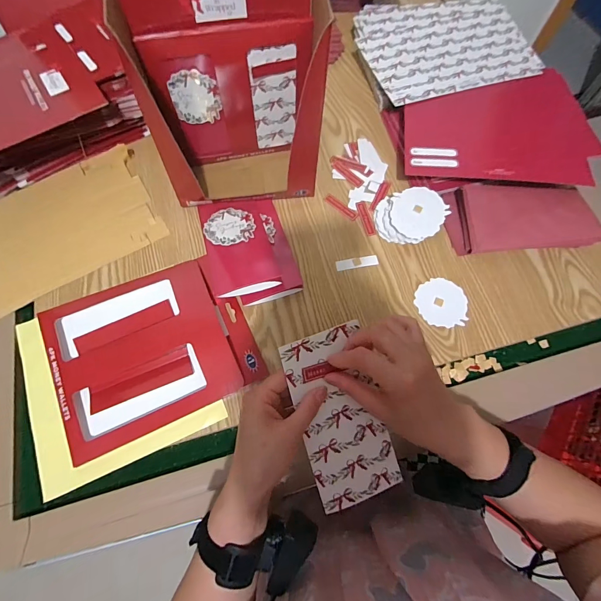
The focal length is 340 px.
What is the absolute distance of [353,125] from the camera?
554 mm

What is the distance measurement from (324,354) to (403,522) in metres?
0.234

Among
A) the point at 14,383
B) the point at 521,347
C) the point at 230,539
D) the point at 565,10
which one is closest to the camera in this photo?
the point at 230,539

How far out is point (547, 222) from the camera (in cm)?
46.7

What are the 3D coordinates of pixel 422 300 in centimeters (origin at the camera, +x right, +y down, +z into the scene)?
(16.1, 0.0, 44.7)

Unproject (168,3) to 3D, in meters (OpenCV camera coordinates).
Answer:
(-0.131, -0.294, 0.335)

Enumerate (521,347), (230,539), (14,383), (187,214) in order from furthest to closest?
(187,214) → (521,347) → (14,383) → (230,539)

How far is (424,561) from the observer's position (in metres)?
0.311

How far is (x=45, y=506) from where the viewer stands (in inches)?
13.79

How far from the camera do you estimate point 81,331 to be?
416mm

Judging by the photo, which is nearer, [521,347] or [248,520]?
[248,520]

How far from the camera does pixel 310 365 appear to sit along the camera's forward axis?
31.4 centimetres

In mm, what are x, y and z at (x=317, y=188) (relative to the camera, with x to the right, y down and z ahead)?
(26, -170, 513)

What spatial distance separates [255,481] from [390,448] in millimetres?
141

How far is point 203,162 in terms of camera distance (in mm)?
507

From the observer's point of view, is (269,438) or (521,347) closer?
(269,438)

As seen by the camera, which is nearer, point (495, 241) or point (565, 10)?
point (495, 241)

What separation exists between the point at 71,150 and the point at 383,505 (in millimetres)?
667

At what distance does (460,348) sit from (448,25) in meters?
0.541

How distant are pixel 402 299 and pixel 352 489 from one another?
23.7 cm

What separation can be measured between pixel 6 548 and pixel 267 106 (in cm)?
57.0

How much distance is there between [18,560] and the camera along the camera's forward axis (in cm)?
33.8

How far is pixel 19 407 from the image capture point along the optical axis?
388 mm
